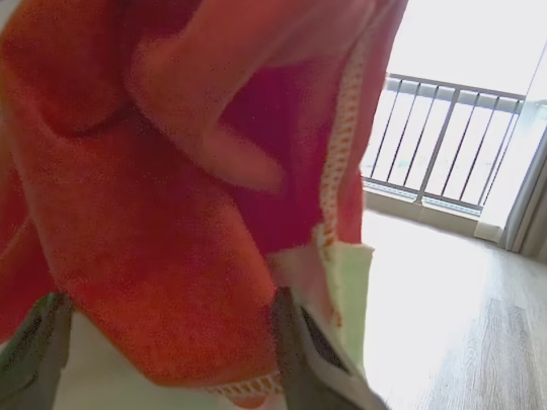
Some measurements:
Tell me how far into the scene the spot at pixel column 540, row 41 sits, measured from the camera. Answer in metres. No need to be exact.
3.5m

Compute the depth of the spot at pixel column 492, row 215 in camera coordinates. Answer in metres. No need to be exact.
3.6m

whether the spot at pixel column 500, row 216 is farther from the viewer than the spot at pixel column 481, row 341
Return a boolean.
True

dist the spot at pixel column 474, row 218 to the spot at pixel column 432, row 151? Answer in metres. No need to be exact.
0.5m

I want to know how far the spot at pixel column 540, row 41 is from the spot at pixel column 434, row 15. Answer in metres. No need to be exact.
0.6m

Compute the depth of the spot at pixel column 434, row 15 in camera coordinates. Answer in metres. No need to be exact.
3.6m

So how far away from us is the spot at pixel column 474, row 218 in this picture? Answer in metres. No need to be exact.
3.5m

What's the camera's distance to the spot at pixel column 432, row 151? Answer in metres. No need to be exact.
3.8m

